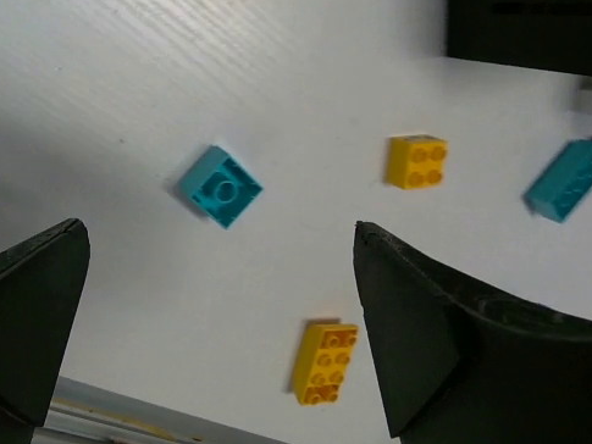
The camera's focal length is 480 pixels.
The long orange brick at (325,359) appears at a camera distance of 0.333 meters.
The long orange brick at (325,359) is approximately 0.037 meters in width.
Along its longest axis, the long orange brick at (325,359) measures 0.066 meters.
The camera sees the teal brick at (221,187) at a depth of 0.264 meters.
